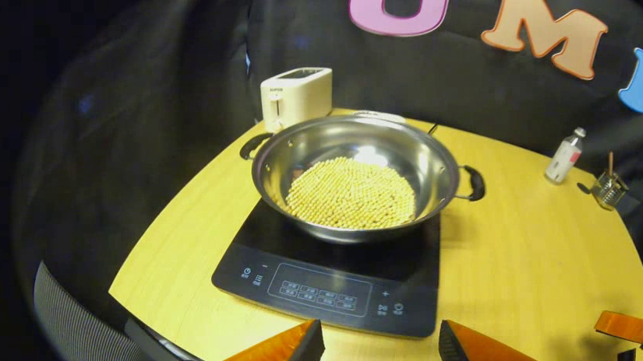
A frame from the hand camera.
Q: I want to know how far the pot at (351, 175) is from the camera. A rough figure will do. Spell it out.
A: thirty-seven centimetres
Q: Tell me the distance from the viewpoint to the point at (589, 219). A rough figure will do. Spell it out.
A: thirty-three centimetres
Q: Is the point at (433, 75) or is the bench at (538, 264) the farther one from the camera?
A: the point at (433, 75)
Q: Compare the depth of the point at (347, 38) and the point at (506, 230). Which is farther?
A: the point at (347, 38)
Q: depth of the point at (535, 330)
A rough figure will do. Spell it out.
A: eighteen centimetres
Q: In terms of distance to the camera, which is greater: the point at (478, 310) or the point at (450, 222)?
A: the point at (450, 222)
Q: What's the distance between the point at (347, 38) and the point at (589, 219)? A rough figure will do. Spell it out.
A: eighty-five centimetres
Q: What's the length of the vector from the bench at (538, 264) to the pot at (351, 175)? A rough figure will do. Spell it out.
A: thirty-six centimetres
